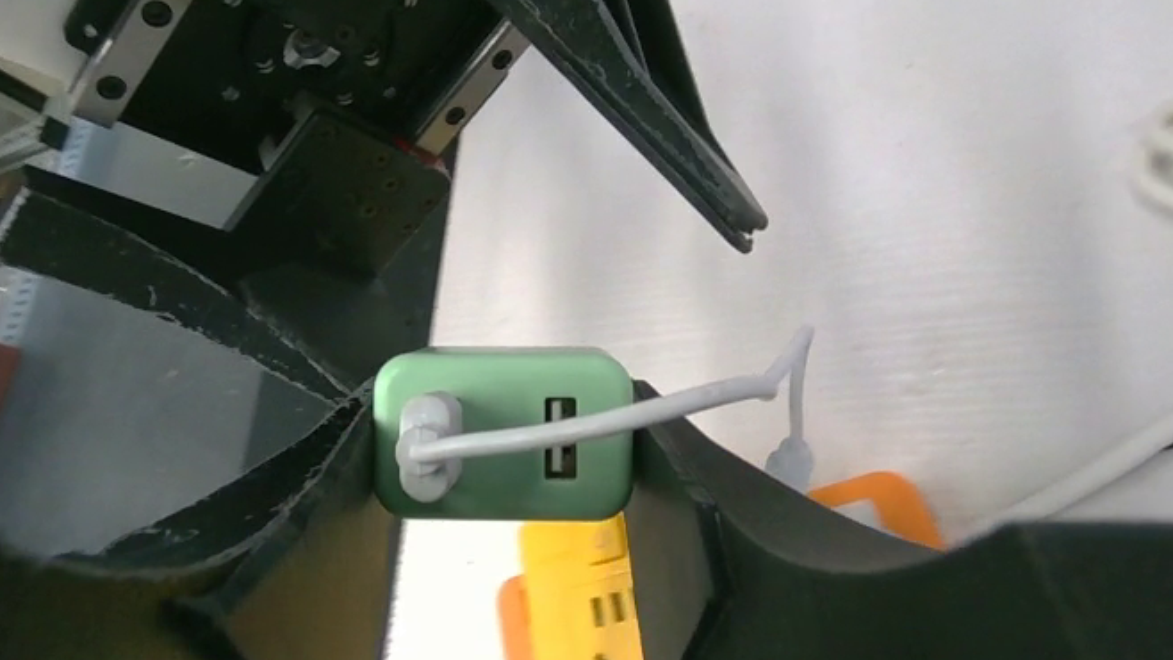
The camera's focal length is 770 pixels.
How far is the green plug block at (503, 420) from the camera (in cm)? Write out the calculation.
Physical span: about 2.6 cm
Edges: (502, 518), (504, 350)
Span in the image = sqrt((504 - 502)^2 + (518 - 350)^2) = 168 px
Distance = focal length * physical span / span in the image = 770 * 2.6 / 168 = 11.9 cm
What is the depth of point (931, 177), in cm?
30.0
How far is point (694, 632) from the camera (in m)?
0.082
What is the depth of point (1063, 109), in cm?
28.3
